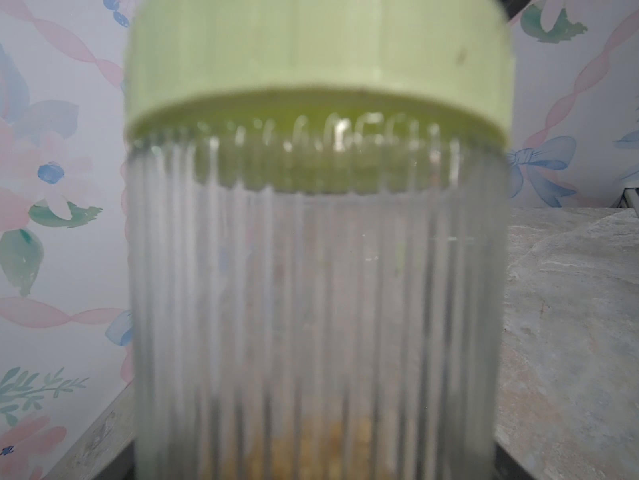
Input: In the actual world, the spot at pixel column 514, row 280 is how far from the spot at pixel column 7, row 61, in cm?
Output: Roughly 77.3 cm.
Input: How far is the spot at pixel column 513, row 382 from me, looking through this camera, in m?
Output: It's roughly 0.312 m from the lens.
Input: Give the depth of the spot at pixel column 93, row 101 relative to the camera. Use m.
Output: Close to 0.433 m.
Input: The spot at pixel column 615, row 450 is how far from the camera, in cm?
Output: 24.9 cm from the camera.
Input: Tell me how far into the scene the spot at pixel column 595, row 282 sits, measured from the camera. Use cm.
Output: 37.4 cm.
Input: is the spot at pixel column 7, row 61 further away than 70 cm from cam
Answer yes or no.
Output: no
